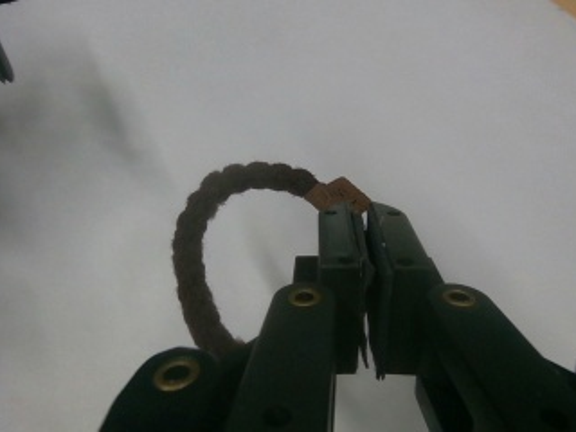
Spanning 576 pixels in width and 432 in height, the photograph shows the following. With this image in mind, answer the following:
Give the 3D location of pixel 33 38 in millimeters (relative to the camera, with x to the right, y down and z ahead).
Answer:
(-180, -126, 291)

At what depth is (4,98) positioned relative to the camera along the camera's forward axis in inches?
10.30

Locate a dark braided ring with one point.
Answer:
(209, 234)

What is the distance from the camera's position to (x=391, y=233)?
0.089m

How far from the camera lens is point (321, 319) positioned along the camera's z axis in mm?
67

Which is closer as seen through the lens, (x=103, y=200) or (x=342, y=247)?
(x=342, y=247)

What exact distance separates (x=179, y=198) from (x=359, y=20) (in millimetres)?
194

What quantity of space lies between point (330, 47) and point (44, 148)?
195 mm

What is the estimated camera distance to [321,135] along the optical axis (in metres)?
0.238

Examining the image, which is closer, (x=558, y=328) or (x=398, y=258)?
(x=398, y=258)

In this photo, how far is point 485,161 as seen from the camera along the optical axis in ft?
0.734

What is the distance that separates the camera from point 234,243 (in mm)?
205

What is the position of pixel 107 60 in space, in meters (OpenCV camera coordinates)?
(-0.124, -0.107, 0.278)

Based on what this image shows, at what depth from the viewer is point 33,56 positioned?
0.280 metres

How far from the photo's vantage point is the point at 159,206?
218 millimetres

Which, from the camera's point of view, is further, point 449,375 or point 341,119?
point 341,119

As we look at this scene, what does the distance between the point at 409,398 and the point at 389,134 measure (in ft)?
0.488

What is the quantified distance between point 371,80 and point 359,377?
188mm
